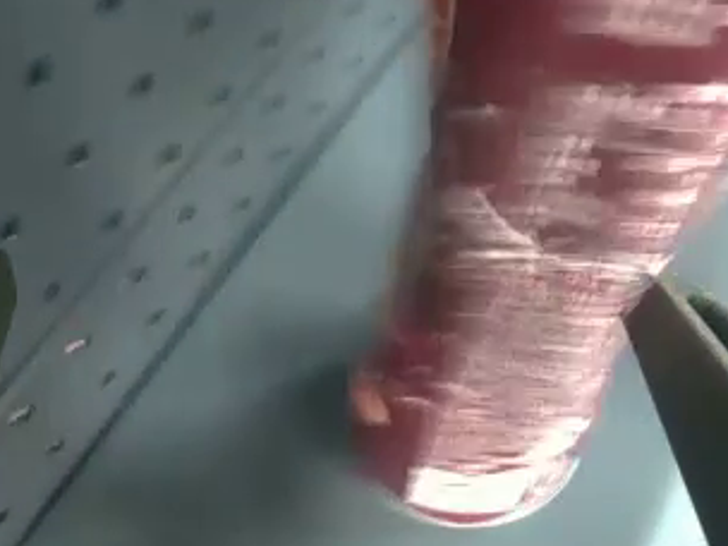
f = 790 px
The spot at (x=180, y=465) appears at a camera distance of 22.0 centimeters.
The spot at (x=185, y=381) and the spot at (x=180, y=465) sit about 2.7 centimeters from each other.
Relative to the camera, the spot at (x=185, y=381) sits at a depth of 23.4 centimeters.
The Euclidean distance from the spot at (x=298, y=346) to the spot at (x=219, y=501) measures 5.5 centimeters.
From the viewpoint of this photo, the spot at (x=130, y=391) is 22.8 centimeters away.
Seen from the camera, the spot at (x=298, y=508) lies at a depth of 21.7 centimeters.
From the lens, the spot at (x=298, y=346) is about 24.5 centimeters away.
